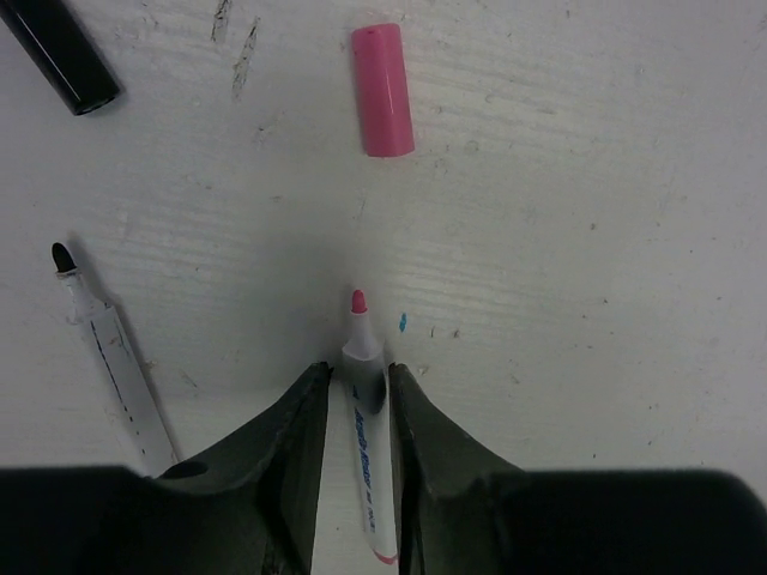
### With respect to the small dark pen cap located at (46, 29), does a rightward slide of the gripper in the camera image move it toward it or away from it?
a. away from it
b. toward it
a. away from it

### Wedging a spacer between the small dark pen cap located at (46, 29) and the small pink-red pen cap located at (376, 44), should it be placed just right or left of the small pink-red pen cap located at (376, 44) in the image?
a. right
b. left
b. left

